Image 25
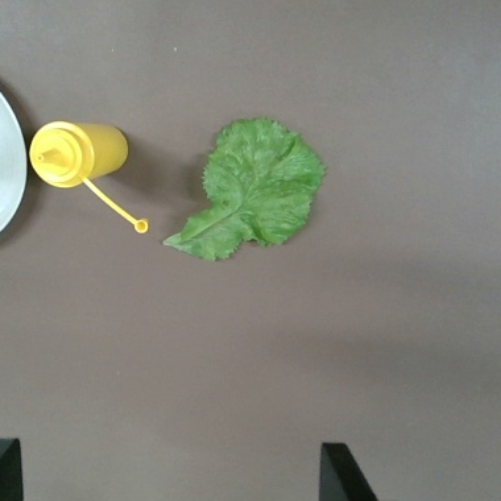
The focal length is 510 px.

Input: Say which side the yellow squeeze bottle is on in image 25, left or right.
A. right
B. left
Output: B
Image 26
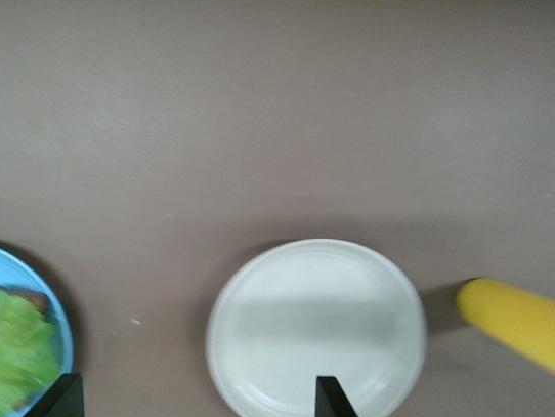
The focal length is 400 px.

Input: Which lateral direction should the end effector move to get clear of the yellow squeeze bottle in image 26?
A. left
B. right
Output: A
